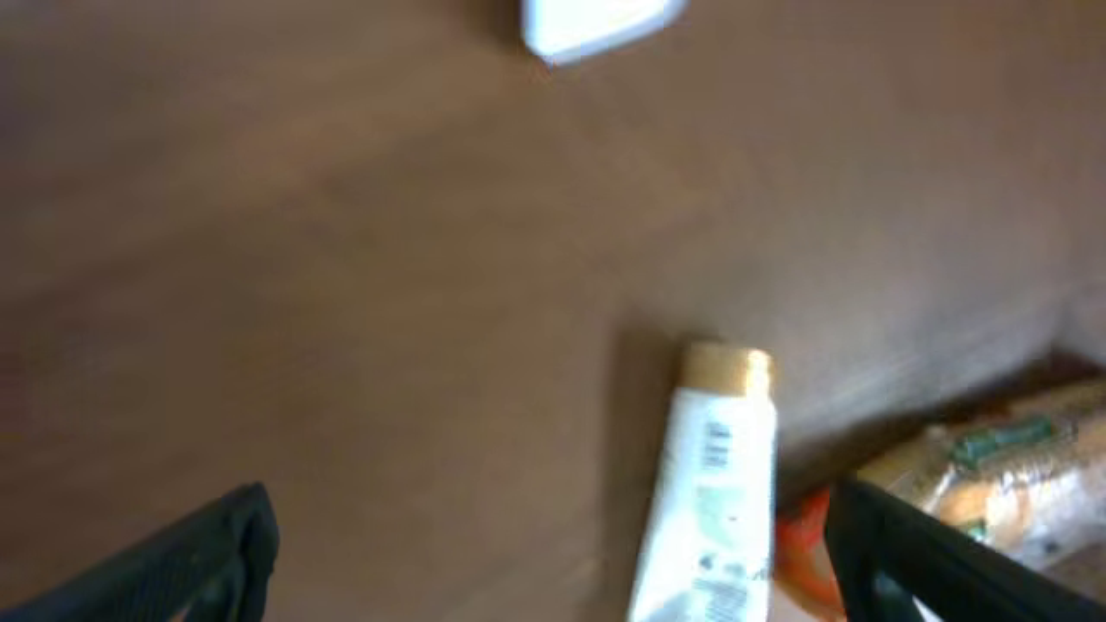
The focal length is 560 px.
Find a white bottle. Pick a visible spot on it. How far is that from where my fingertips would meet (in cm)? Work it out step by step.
Where the fingertips would meet: pixel (548, 510), depth ≈ 9.5 cm
White bottle: pixel (704, 558), depth ≈ 29.2 cm
Forward = object depth − fingertip depth = 29.2 − 9.5 = 19.7 cm
Right of the fingertips ≈ 7.9 cm
Down from the fingertips ≈ 9.5 cm
Straight-line distance = √(forward² + right² + down²) = √(19.7² + 7.9² + 9.5²) = 23.3 cm
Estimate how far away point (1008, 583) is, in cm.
6.5
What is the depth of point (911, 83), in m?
0.37
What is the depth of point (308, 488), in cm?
30.5
